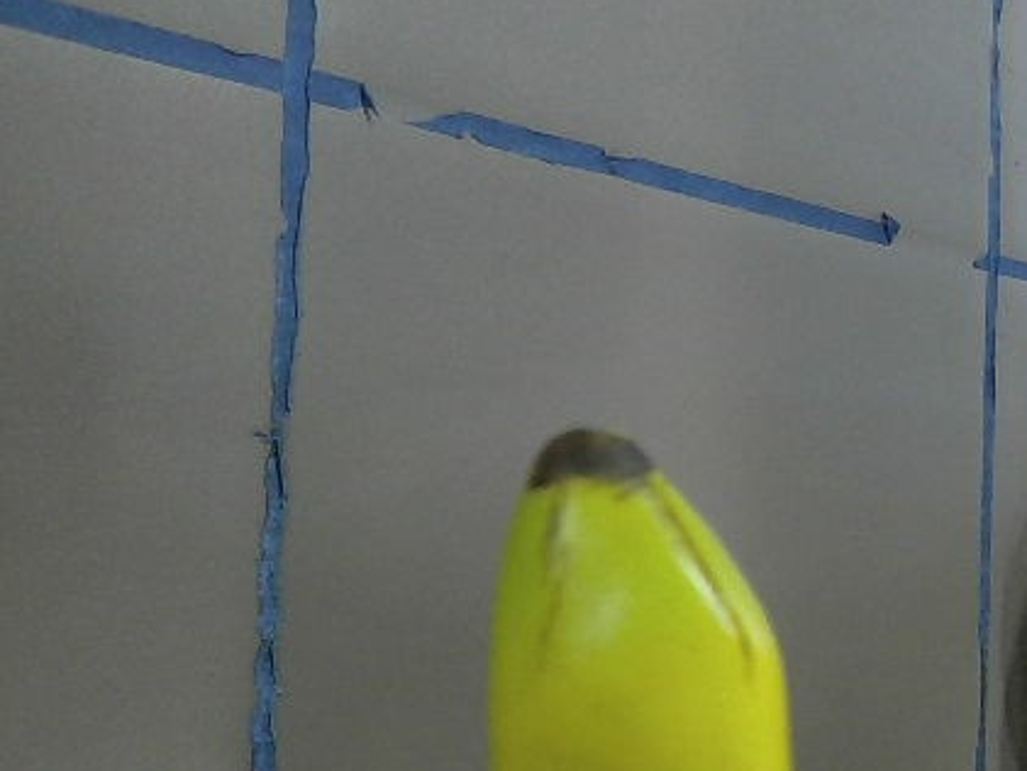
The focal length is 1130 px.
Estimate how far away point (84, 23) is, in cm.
31.0
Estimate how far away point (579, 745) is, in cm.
11.8
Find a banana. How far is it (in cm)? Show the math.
Pixel: (640, 696)
Endpoints: (491, 727), (786, 708)
Apparent size = √((786 - 491)² + (727 - 708)²) = 296 px
Physical size ≈ 3.3 cm
Depth = focal length × physical size / apparent size = 1130 × 3.3 / 296 = 12.6 cm
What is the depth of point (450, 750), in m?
0.384
